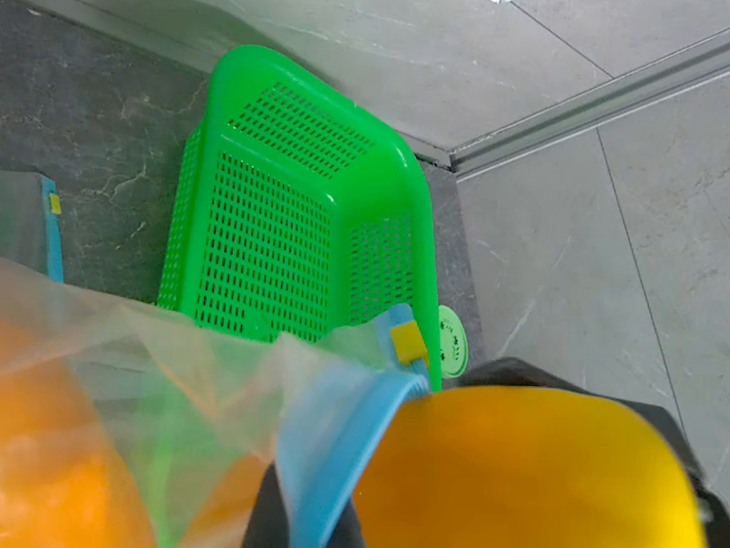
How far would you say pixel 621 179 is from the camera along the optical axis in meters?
0.806

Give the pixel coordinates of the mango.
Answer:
[516,530]

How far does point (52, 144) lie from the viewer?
17.00 inches

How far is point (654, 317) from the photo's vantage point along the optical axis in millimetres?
778

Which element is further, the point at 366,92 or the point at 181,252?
the point at 366,92

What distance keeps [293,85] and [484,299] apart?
1.655 ft

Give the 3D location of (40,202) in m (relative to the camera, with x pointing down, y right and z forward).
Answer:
(-0.047, -0.226, 0.405)

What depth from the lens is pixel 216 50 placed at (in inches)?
23.19

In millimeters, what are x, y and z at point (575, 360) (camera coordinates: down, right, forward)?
(92, 259, 839)

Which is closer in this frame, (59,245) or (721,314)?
(59,245)

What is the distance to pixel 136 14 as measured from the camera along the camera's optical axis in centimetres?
51.7

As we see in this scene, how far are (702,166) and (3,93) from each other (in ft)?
2.402

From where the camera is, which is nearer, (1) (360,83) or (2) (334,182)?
(2) (334,182)

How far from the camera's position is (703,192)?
0.744 m

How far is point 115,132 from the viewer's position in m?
0.474

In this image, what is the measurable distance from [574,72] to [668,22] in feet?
0.370

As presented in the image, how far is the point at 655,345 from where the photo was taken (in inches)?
30.62

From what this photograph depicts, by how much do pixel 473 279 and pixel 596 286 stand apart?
0.582 feet
